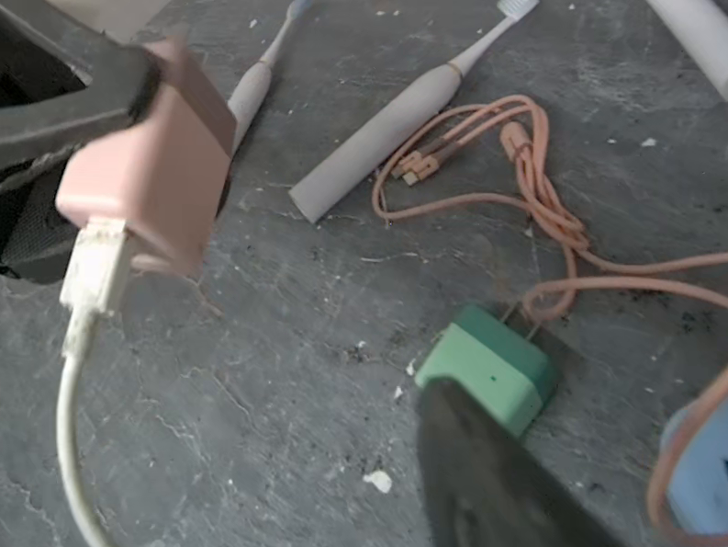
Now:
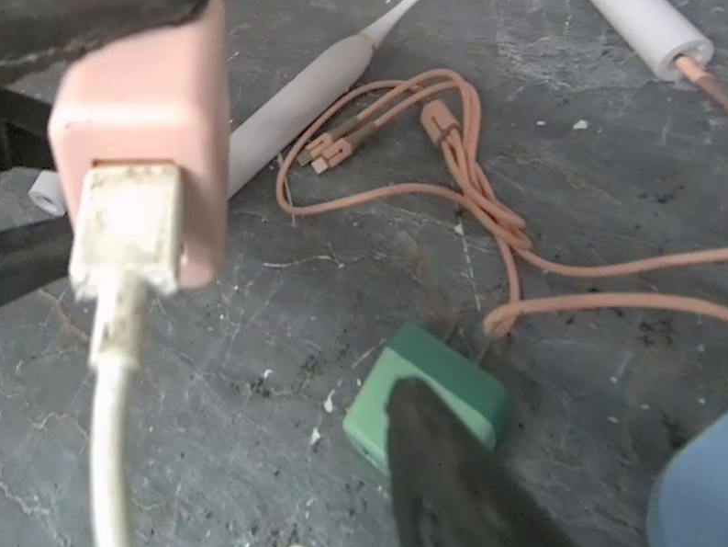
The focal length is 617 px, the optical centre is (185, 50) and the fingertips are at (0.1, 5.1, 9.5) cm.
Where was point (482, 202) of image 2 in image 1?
[544, 211]
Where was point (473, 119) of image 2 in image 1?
[542, 139]
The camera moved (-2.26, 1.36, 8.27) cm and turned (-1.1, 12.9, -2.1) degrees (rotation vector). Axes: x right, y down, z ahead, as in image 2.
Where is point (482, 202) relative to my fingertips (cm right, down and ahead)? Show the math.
Match in image 1: (544, 211)
Lens distortion: small
With the camera's turn undone = (544, 211) rotated by (1.1, -12.9, 2.1) degrees = (371, 193)
Disparity in x = 371 − 482 = -111 px
Pixels from centre = 371 − 185 = 186 px
Depth = (focal length × move right − pixels from centre × move ahead) / disparity = (617 × (-2.26) − 186 × 8.27) / (-111) = (-1394.42 − 1538.22) / (-111) = -2932.64 / (-111) = 26.4 cm
Right of the camera ≈ 12.7 cm
Down from the camera ≈ 6.1 cm
From the fingertips = (right, down, depth) − fingertips = (12.7, 6.1, 26.4) − (0.1, 5.1, 9.5) = (12.6, 1.0, 16.9) cm
If I closed now, would that point be between the fingertips? no
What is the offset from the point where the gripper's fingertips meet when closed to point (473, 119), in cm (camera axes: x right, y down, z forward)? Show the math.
Match in image 1: (542, 139)
Lens distortion: small
With the camera's turn undone = (542, 139) rotated by (1.1, -12.9, 2.1) degrees = (372, 129)
Disparity in x = 372 − 473 = -101 px
Pixels from centre = 372 − 185 = 187 px
Depth = (focal length × move right − pixels from centre × move ahead) / disparity = (617 × (-2.26) − 187 × 8.27) / (-101) = (-1394.42 − 1546.49) / (-101) = -2940.91 / (-101) = 29.1 cm
Right of the camera ≈ 13.6 cm
Down from the camera ≈ 3.0 cm
From the fingertips = (right, down, depth) − fingertips = (13.6, 3.0, 29.1) − (0.1, 5.1, 9.5) = (13.5, -2.1, 19.6) cm
If I closed now, would that point be between the fingertips? no
